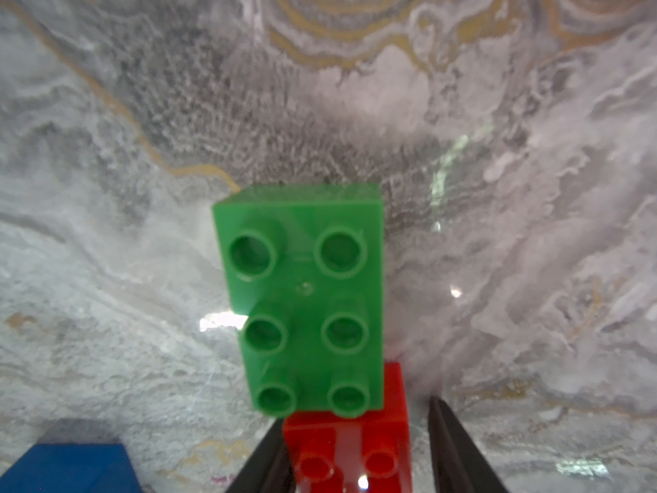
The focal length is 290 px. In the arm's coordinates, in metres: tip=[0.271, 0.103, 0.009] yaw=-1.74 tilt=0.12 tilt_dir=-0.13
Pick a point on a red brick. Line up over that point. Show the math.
Red brick: pixel (351, 464)
Going straight down, the gripper lands at: (364, 418)
Offset right in the image: about -0.004 m
Offset up in the image: about 0.006 m (as if seen from straight overhead; perspective puts the point's pixel below the landing spot)
Image right, in the arm's axes = (cos(yaw), sin(yaw)) = (cos(-1.74), sin(-1.74)) = (-0.168, -0.986)
Image up, in the arm's axes = (-sin(yaw), cos(yaw)) = (0.986, -0.168)
Move = offset right * image right + offset up * image up = -0.004 * (-0.168, -0.986) + 0.006 * (0.986, -0.168) = (0.007, 0.003) m
Target = tip + move = (0.271, 0.103) + (0.007, 0.003) = (0.278, 0.106) m
Distance to move = sqrt(0.007^2 + 0.003^2) = 0.008 m
Lined up before the move (within 0.02 m)? 0.008 < 0.02, so yes
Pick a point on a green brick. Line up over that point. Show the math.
Green brick: pixel (302, 291)
Going straight down, the gripper lands at: (364, 418)
Offset right in the image: about -0.013 m
Offset up in the image: about 0.054 m
Image right, in the arm's axes = (cos(yaw), sin(yaw)) = (cos(-1.74), sin(-1.74)) = (-0.168, -0.986)
Image up, in the arm's axes = (-sin(yaw), cos(yaw)) = (0.986, -0.168)
Move = offset right * image right + offset up * image up = -0.013 * (-0.168, -0.986) + 0.054 * (0.986, -0.168) = (0.055, 0.004) m
Target = tip + move = (0.271, 0.103) + (0.055, 0.004) = (0.326, 0.107) m
Distance to move = sqrt(0.055^2 + 0.004^2) = 0.055 m
Lined up before the move (within 0.02 m)? 0.055 >= 0.02, so no
